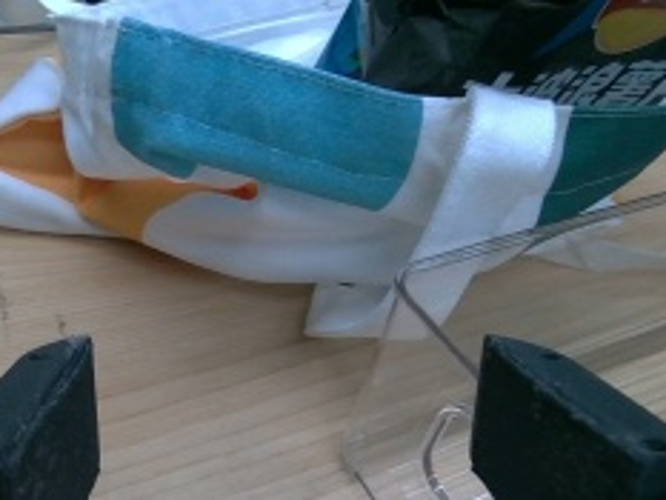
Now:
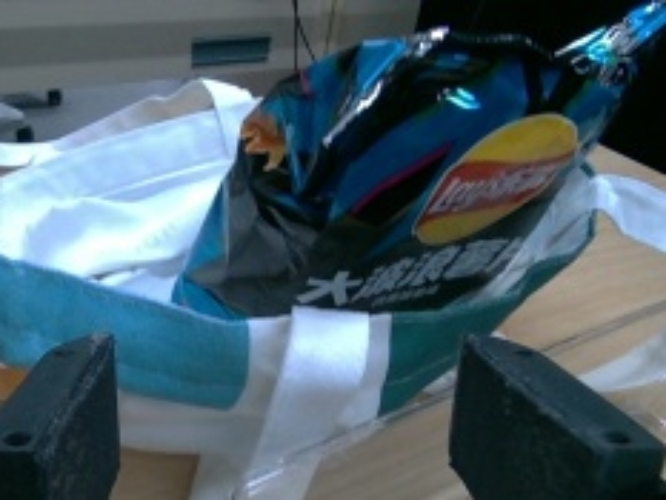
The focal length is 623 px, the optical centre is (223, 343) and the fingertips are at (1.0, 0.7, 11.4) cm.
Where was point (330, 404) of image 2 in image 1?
[507, 193]
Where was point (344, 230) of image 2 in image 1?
[523, 11]
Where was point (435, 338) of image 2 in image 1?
[610, 144]
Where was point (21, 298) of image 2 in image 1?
[167, 72]
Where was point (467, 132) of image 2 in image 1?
out of view
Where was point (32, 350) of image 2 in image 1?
[173, 130]
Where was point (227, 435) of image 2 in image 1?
[362, 253]
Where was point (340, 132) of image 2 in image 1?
out of view
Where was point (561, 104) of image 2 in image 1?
out of view
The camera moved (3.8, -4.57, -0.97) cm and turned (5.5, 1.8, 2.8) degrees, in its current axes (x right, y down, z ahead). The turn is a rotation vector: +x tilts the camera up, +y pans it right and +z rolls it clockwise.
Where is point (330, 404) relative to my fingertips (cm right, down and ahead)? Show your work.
Same point in image 1: (507, 193)
Lens distortion: small
With the camera's turn undone = (507, 193) rotated by (-5.5, -1.8, -2.8) degrees = (473, 244)
Shift in y = 244 - 404 = -160 px
Pixels from centre = 244 - 343 = -99 px
Depth = (focal length * move down - pixels from centre * move ahead) / shift = (623 * (-4.57) - (-99) * (-0.97)) / (-160) = (-2847.11 - 96.03) / (-160) = -2943.14 / (-160) = 18.4 cm
Right of the camera = (x - centre x) * depth / focal length = (330 - 223) * 18.4 / 623 = 3.2 cm
Down from the camera = (y - centre y) * depth / focal length = (404 - 343) * 18.4 / 623 = 1.8 cm
From the fingertips = (right, down, depth) - fingertips = (3.2, 1.8, 18.4) - (1.0, 0.7, 11.4) = (2.2, 1.1, 7.0) cm
If I closed now, would that point be between the fingertips? no
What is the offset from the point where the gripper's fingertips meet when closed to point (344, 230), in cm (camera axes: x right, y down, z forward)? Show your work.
Same point in image 1: (523, 11)
Lens distortion: small
With the camera's turn undone = (523, 11) rotated by (-5.5, -1.8, -2.8) degrees = (472, 75)
Shift in y = 75 - 230 = -155 px
Pixels from centre = 75 - 343 = -268 px
Depth = (focal length * move down - pixels from centre * move ahead) / shift = (623 * (-4.57) - (-268) * (-0.97)) / (-155) = (-2847.11 - 259.96) / (-155) = -3107.07 / (-155) = 20.0 cm
Right of the camera = (x - centre x) * depth / focal length = (344 - 223) * 20.0 / 623 = 3.9 cm
Down from the camera = (y - centre y) * depth / focal length = (230 - 343) * 20.0 / 623 = -3.6 cm
From the fingertips = (right, down, depth) - fingertips = (3.9, -3.6, 20.0) - (1.0, 0.7, 11.4) = (2.9, -4.3, 8.6) cm
If I closed now, would that point be between the fingertips? no
